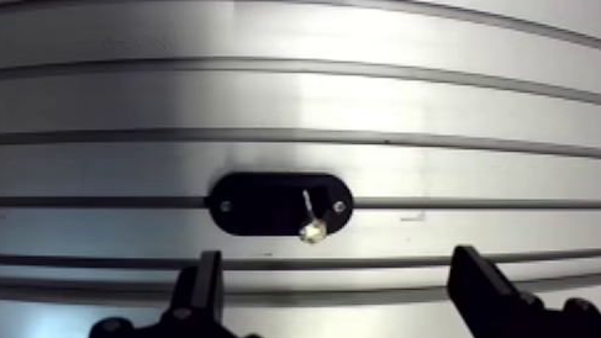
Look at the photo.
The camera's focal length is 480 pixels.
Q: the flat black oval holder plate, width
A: 0.045 m
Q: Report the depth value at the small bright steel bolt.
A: 0.302 m
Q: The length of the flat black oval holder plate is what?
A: 0.108 m
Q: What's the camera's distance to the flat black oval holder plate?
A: 0.337 m
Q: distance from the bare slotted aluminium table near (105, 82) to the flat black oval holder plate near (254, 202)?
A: 0.137 m
